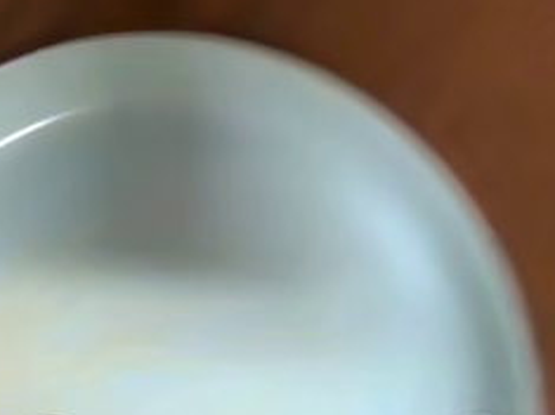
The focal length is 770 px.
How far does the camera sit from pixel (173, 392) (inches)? About 7.8 inches.
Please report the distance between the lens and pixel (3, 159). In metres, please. About 0.200 metres.
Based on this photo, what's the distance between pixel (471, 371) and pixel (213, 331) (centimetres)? About 6.6 centimetres.
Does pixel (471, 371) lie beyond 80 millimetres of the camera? Yes.
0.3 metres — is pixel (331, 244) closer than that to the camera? Yes.
